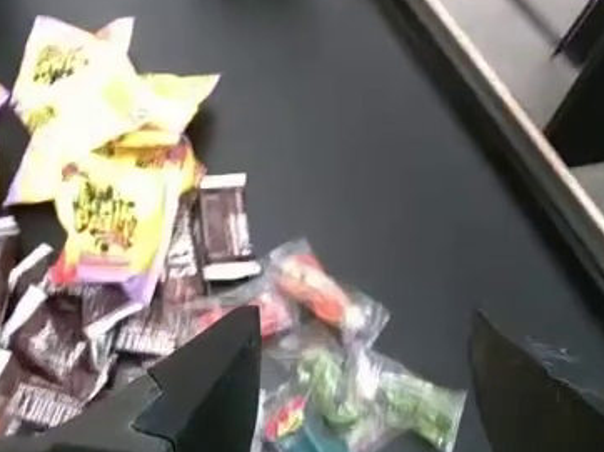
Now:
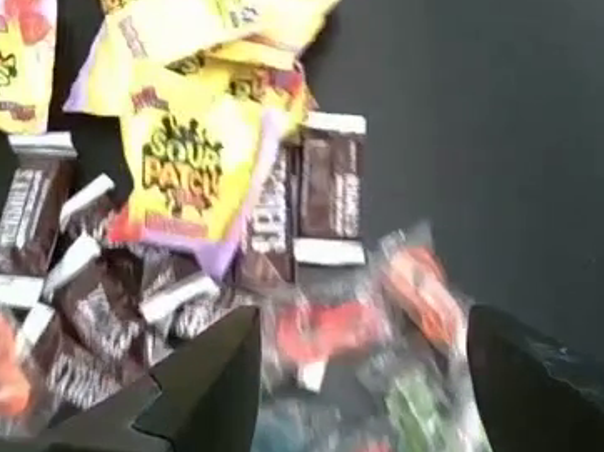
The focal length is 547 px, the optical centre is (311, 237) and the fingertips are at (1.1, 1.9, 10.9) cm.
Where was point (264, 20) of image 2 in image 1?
[153, 115]
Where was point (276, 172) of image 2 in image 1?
[180, 221]
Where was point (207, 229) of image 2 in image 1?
[131, 262]
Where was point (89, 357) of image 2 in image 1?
[44, 382]
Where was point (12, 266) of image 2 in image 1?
out of view
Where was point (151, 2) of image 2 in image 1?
[66, 116]
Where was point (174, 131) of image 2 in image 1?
[96, 193]
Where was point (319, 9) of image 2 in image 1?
[194, 102]
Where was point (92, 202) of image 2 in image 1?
[35, 264]
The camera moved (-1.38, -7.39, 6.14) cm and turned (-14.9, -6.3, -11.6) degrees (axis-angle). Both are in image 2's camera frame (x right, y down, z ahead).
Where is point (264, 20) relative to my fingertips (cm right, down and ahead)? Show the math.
Match in image 1: (153, 115)
Lens distortion: small
Without the rotation = (153, 115) rotated by (14.9, 6.3, 11.6) degrees = (248, -68)
Parallax in y = -68 - 20 = -88 px
Pixels from centre = -68 - 237 = -305 px
Depth = (focal length · move down - pixels from centre · move ahead) / parallax = (547 · (-7.39) - (-305) · 6.14) / (-88) = (-4042.33 - (-1872.7)) / (-88) = -2169.63 / (-88) = 24.7 cm
Right of the camera = (x - centre x) · depth / focal length = (264 - 311) · 24.7 / 547 = -2.1 cm
Down from the camera = (y - centre y) · depth / focal length = (20 - 237) · 24.7 / 547 = -9.8 cm
Offset = (right, down, depth) - fingertips = (-2.1, -9.8, 24.7) - (1.1, 1.9, 10.9) = (-3.2, -11.7, 13.8) cm
Would closing now pinch that exact spot? no
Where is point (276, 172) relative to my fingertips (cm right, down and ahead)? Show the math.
Match in image 1: (180, 221)
Lens distortion: small
Without the rotation = (180, 221) rotated by (14.9, 6.3, 11.6) degrees = (258, 56)
Parallax in y = 56 - 172 = -116 px
Pixels from centre = 56 - 237 = -181 px
Depth = (focal length · move down - pixels from centre · move ahead) / parallax = (547 · (-7.39) - (-181) · 6.14) / (-116) = (-4042.33 - (-1111.34)) / (-116) = -2930.99 / (-116) = 25.3 cm
Right of the camera = (x - centre x) · depth / focal length = (276 - 311) · 25.3 / 547 = -1.6 cm
Down from the camera = (y - centre y) · depth / focal length = (172 - 237) · 25.3 / 547 = -3.0 cm
Offset = (right, down, depth) - fingertips = (-1.6, -3.0, 25.3) - (1.1, 1.9, 10.9) = (-2.7, -4.9, 14.4) cm
Would closing now pinch that exact spot? no
